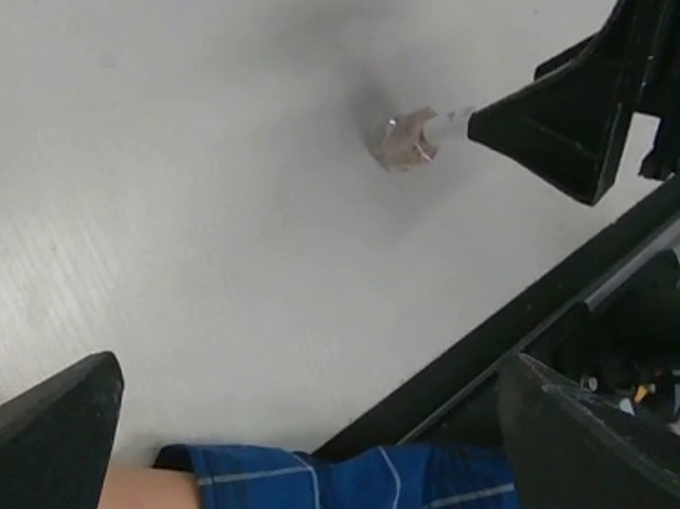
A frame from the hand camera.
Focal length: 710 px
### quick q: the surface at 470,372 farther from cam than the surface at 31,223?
yes

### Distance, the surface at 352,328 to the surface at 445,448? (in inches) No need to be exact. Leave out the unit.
3

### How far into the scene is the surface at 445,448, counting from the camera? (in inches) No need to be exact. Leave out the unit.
16

